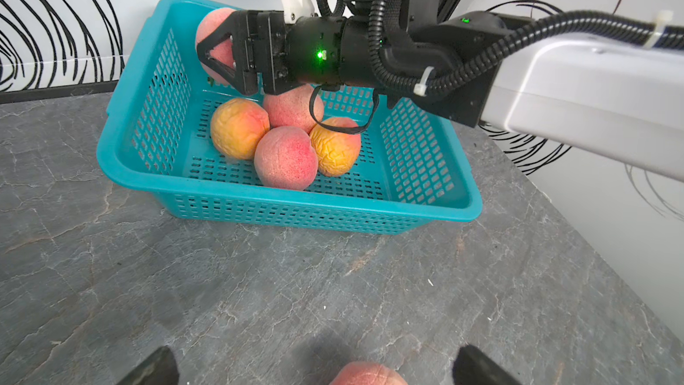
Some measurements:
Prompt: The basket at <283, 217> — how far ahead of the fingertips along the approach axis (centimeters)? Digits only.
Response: 20.1

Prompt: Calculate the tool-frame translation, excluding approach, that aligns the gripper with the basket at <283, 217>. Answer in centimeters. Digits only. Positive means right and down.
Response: -3.2, 7.1

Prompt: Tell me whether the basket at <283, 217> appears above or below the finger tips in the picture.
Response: above

